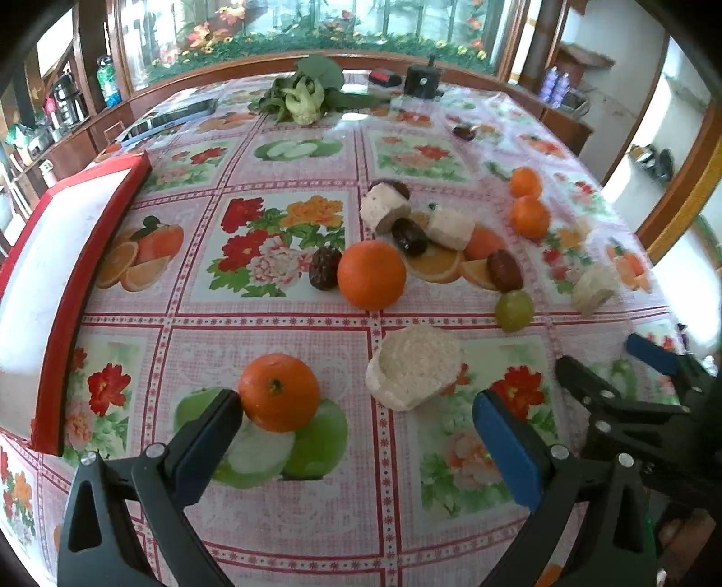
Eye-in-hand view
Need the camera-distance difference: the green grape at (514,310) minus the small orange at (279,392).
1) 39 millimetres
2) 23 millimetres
1
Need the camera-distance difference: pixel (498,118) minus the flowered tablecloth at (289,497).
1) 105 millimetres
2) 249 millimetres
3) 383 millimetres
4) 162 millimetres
2
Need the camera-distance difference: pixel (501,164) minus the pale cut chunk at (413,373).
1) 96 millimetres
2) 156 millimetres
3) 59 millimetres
2
